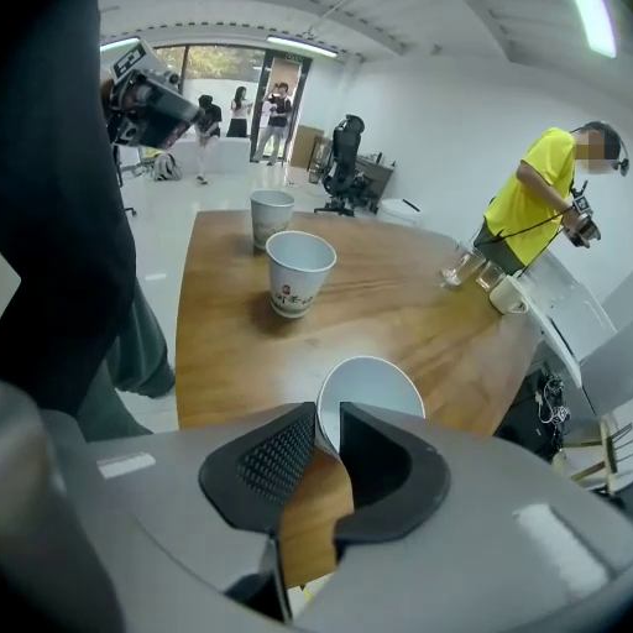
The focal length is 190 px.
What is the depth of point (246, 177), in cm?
263.5
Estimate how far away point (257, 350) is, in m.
0.197
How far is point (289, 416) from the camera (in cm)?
8.4
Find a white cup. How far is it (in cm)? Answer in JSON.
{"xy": [301, 257], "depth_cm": 22.4}
